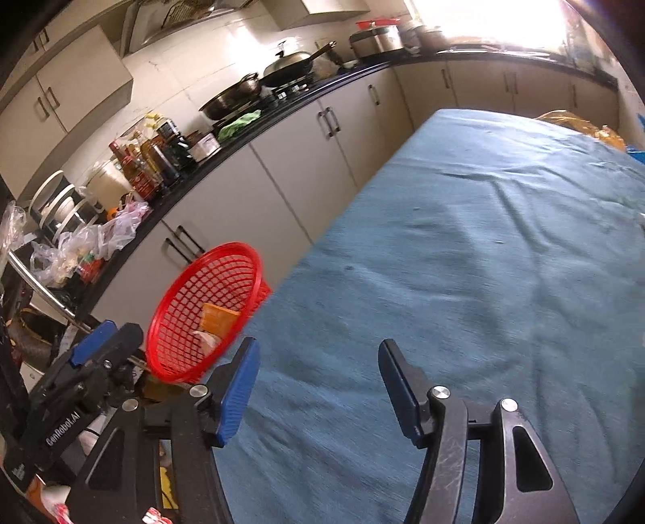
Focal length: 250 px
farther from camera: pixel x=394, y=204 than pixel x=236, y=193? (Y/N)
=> N.
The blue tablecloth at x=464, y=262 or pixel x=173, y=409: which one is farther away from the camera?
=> The blue tablecloth at x=464, y=262, by depth.
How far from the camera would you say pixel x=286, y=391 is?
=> Approximately 16.6 cm.
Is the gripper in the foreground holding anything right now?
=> No, the gripper's jaws at the bottom of the photo are open with nothing between them.
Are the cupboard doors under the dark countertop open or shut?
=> They are shut.
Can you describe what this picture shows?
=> A robotic gripper reaches over a surface covered in blue cloth in a kitchen, with a red plastic basket beside it and a dark counter holding pans, bottles and other items behind.
